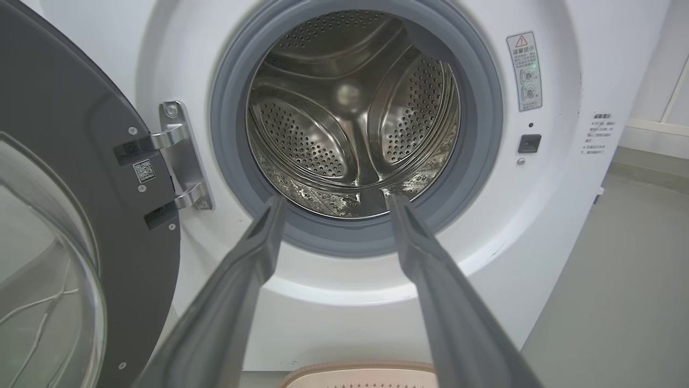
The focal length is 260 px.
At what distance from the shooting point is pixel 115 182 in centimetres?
24.2

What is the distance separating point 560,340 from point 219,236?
0.740m

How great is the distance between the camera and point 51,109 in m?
0.193

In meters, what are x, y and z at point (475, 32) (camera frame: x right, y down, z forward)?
(0.132, -0.153, 0.257)

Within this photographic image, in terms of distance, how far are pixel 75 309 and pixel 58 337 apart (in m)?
0.028

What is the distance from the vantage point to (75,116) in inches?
8.19

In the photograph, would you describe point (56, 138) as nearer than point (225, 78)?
Yes

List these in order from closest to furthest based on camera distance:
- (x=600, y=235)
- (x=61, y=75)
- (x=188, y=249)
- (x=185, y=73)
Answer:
(x=61, y=75) → (x=185, y=73) → (x=188, y=249) → (x=600, y=235)

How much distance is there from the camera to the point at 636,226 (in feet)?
2.910

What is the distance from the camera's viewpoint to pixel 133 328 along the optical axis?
272 millimetres

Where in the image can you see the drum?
(349,119)

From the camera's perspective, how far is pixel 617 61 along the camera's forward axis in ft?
0.811

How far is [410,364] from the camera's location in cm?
40.8

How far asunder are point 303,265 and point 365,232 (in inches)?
4.23

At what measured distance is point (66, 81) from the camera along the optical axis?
199 millimetres

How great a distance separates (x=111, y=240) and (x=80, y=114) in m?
0.116

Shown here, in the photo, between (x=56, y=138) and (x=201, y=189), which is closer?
(x=56, y=138)

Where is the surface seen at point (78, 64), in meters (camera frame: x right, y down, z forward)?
(-0.215, -0.100, 0.204)
